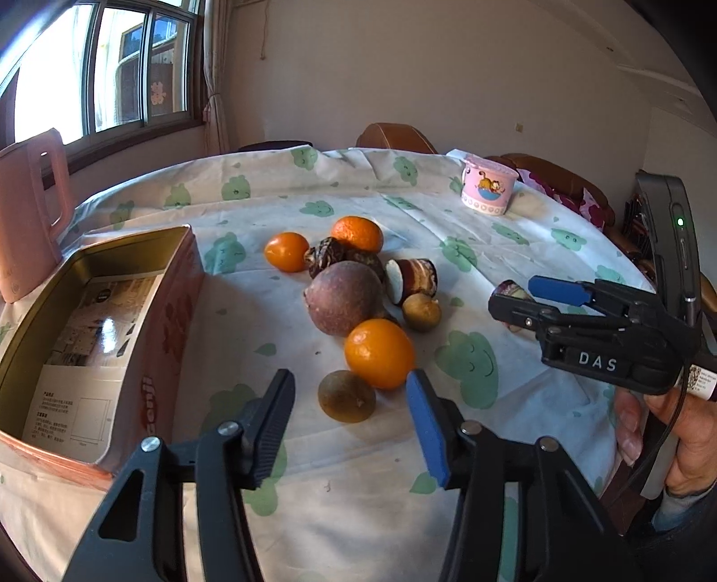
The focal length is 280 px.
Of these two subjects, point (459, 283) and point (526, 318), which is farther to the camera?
point (459, 283)

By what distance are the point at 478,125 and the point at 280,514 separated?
9.642 ft

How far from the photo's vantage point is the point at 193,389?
136mm

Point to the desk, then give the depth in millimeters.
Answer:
(514,250), 308 millimeters

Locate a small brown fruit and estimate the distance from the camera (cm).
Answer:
(346, 397), 12.3 cm

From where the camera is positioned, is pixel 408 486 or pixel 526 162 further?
pixel 526 162

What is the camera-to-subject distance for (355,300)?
15.3cm

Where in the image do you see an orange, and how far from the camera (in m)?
(379,353), 0.135 m

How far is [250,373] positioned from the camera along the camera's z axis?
5.88 inches

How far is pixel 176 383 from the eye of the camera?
135mm

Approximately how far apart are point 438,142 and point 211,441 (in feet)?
9.077

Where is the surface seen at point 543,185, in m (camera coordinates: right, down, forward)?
(1.674, -1.050, 1.769)

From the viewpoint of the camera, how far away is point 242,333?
0.172m

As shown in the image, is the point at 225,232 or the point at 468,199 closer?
the point at 225,232

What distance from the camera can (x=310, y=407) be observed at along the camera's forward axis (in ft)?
0.451

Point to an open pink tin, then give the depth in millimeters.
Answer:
[178,314], 154 millimeters

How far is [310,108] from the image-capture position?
1938mm

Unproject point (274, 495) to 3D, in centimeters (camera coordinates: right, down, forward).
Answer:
(-3.4, 8.5, 9.8)

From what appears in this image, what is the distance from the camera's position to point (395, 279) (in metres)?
0.196

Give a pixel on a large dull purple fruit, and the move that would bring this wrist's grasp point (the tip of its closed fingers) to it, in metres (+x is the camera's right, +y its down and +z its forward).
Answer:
(342, 297), offset (-0.005, -0.040, 0.022)

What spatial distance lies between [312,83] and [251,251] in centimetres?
244.3

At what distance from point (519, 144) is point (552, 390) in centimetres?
305.7
